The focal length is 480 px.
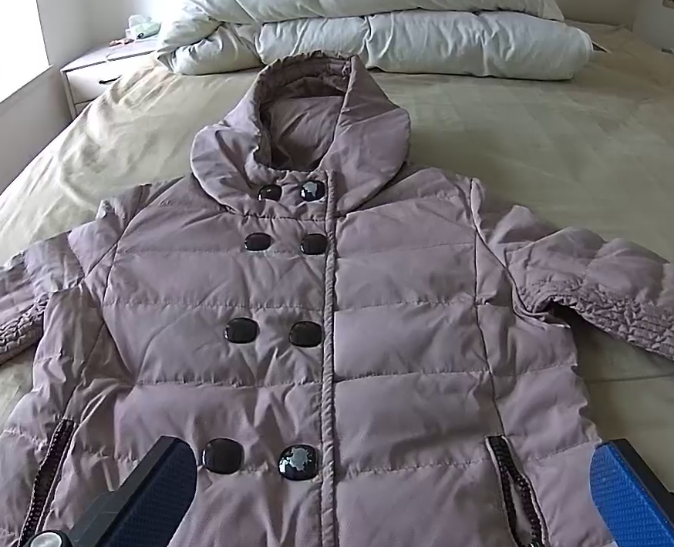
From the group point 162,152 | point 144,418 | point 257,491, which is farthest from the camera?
point 162,152

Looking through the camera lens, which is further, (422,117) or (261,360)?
(422,117)

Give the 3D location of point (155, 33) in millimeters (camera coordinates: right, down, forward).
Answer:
(-794, -1018, 1736)

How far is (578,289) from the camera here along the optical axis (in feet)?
1.171

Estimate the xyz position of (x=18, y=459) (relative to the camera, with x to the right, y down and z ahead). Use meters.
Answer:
(-0.243, 0.131, 0.277)

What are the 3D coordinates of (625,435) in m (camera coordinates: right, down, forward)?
(0.218, 0.123, 0.299)

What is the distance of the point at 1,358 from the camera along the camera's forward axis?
0.370 metres

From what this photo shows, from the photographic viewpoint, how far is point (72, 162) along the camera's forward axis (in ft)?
2.229

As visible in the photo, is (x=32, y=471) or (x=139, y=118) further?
(x=139, y=118)

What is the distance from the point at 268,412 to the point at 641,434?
0.928 feet

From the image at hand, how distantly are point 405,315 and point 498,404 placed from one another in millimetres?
104

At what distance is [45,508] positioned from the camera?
0.251 m

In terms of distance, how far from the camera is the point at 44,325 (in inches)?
14.84

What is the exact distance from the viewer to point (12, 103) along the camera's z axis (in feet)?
4.408

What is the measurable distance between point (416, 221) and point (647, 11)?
2098 millimetres

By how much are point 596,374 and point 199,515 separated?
0.318 meters

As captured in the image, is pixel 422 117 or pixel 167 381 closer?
pixel 167 381

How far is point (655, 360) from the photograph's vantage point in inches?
13.44

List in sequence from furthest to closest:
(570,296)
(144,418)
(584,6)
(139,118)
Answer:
(584,6) → (139,118) → (570,296) → (144,418)

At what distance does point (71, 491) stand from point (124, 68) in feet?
5.713

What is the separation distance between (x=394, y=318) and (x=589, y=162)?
47.0cm

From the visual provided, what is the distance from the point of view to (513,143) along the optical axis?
2.237 ft

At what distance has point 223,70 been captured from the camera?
0.988 meters
